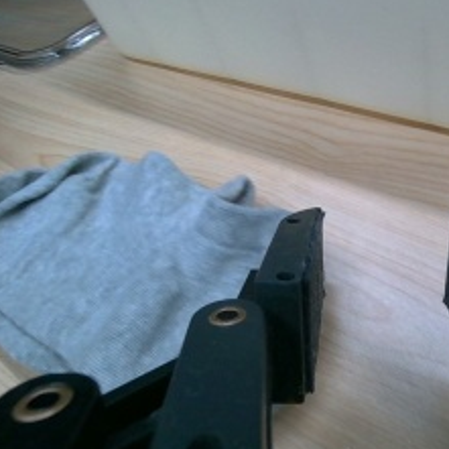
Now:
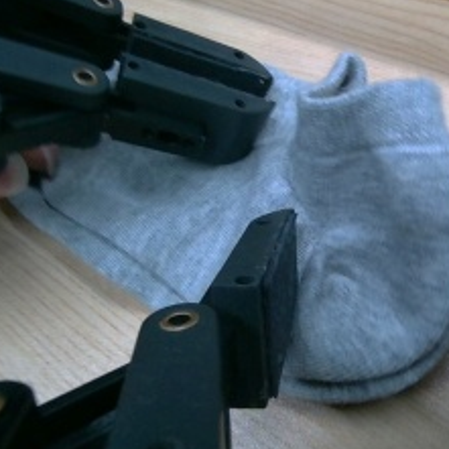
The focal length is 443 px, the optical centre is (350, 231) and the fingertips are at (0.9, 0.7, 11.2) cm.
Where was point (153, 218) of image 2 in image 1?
[57, 305]
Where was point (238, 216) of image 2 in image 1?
[125, 289]
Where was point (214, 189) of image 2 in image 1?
[110, 274]
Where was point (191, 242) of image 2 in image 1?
[87, 319]
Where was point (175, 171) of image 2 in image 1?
[87, 263]
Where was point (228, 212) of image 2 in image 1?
[119, 289]
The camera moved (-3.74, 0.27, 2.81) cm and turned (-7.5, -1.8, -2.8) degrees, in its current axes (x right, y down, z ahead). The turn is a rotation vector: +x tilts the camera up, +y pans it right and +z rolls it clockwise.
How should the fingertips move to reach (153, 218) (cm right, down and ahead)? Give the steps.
Same point in image 1: (57, 305)
Lens distortion: small
Corrected for the turn = (57, 305) rotated by (7.5, 1.8, 2.8) degrees = (78, 232)
Shift in x = 78 − 153 = -75 px
Pixels from centre = 78 − 350 = -272 px
Depth = (focal length × move right − pixels from centre × move ahead) / shift = (443 × (-3.74) − (-272) × 2.81) / (-75) = (-1656.82 − (-764.32)) / (-75) = -892.5 / (-75) = 11.9 cm
Right of the camera = (x − centre x) × depth / focal length = (153 − 350) × 11.9 / 443 = -5.3 cm
Down from the camera = (y − centre y) × depth / focal length = (218 − 231) × 11.9 / 443 = -0.3 cm
Offset = (right, down, depth) − fingertips = (-5.3, -0.3, 11.9) − (0.9, 0.7, 11.2) = (-6.2, -1.0, 0.7) cm
Between the fingers? no
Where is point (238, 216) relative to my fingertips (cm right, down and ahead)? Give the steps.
Same point in image 1: (125, 289)
Lens distortion: small
Corrected for the turn = (125, 289) rotated by (7.5, 1.8, 2.8) degrees = (143, 220)
Shift in x = 143 − 238 = -95 px
Pixels from centre = 143 − 350 = -207 px
Depth = (focal length × move right − pixels from centre × move ahead) / shift = (443 × (-3.74) − (-207) × 2.81) / (-95) = (-1656.82 − (-581.67)) / (-95) = -1075.15 / (-95) = 11.3 cm
Right of the camera = (x − centre x) × depth / focal length = (238 − 350) × 11.3 / 443 = -2.9 cm
Down from the camera = (y − centre y) × depth / focal length = (216 − 231) × 11.3 / 443 = -0.4 cm
Offset = (right, down, depth) − fingertips = (-2.9, -0.4, 11.3) − (0.9, 0.7, 11.2) = (-3.8, -1.1, 0.1) cm
Between the fingers? maybe
